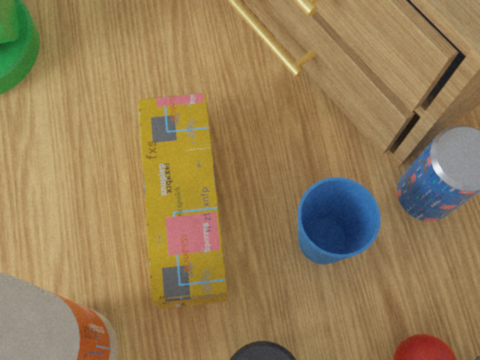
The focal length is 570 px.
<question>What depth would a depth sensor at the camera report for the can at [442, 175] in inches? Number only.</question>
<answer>20.5</answer>
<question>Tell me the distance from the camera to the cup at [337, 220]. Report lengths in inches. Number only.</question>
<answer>24.4</answer>
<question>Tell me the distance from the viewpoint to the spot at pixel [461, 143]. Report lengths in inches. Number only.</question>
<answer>20.8</answer>
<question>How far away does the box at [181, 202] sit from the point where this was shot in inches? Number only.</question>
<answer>22.1</answer>
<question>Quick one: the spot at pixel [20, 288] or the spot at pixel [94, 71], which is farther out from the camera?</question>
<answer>spot at pixel [94, 71]</answer>
